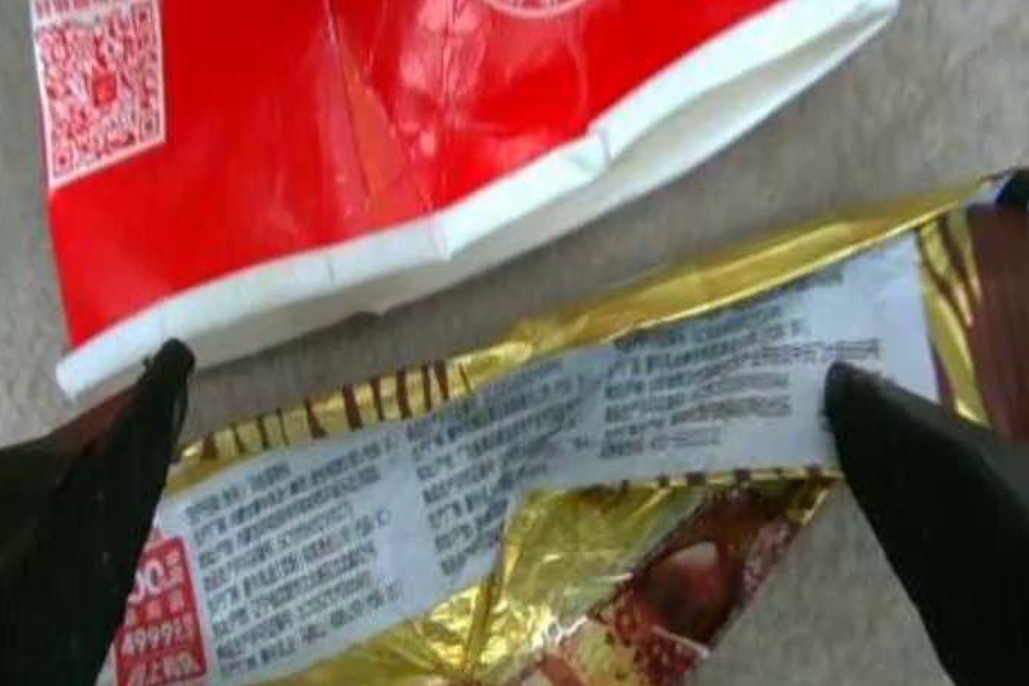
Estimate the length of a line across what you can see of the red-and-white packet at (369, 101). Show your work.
True span ≈ 16.6 cm
Endpoints: (42, 129), (844, 61)
Span in pixels = sqrt((844 - 42)^2 + (129 - 61)^2) = 805 px
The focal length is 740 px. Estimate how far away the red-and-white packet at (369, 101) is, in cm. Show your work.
Depth = focal length * true span / span in pixels = 740 * 16.6 / 805 = 15.3 cm
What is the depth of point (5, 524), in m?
0.08
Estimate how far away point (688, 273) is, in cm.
14.7
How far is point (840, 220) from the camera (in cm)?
13.8
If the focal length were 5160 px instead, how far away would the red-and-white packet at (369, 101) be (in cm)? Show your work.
Depth = focal length * true span / span in pixels = 5160 * 16.6 / 805 = 106.4 cm
